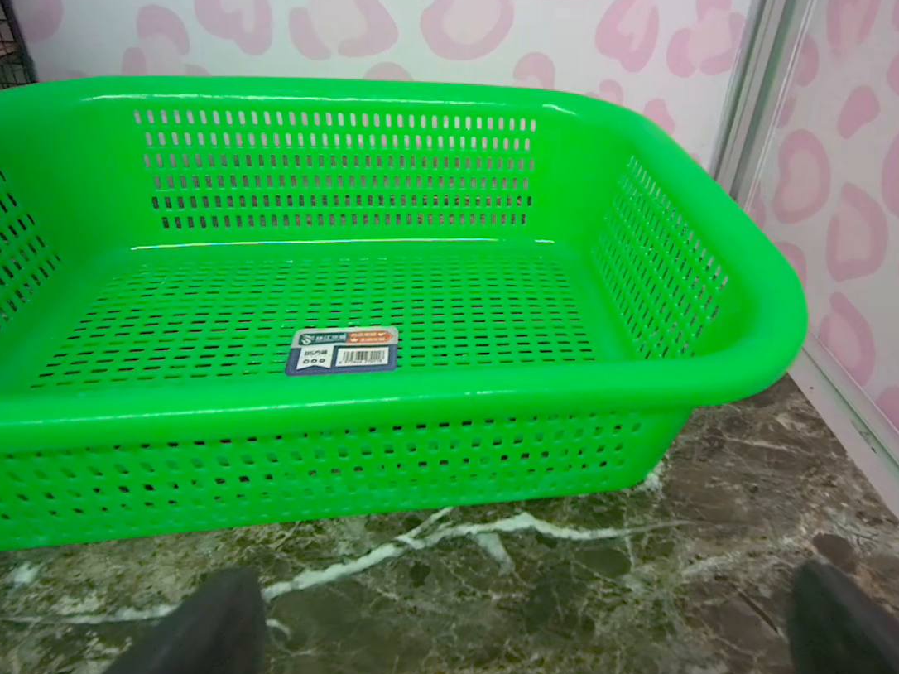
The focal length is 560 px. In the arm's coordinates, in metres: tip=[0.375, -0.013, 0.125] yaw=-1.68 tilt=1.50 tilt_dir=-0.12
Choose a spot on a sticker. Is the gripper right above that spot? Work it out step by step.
Sticker: pixel (343, 353)
Where the gripper would land: below the picture
Offset right in the picture ≈ -0.090 m
Offset up in the picture ≈ 0.177 m
Picture right, in the arm's axes = (cos(yaw), sin(yaw)) = (cos(-1.68), sin(-1.68)) = (-0.109, -0.994)
Picture up, in the arm's axes = (-sin(yaw), cos(yaw)) = (0.994, -0.109)
Move = offset right × picture right + offset up × picture up = -0.090 × (-0.109, -0.994) + 0.177 × (0.994, -0.109) = (0.186, 0.070) m
Target = tip + move = (0.375, -0.013) + (0.186, 0.070) = (0.561, 0.057) m
Length of the move = √(0.186² + 0.070²) = 0.199 m
Lined up (within 0.02 m)? 0.199 ≥ 0.02, so no
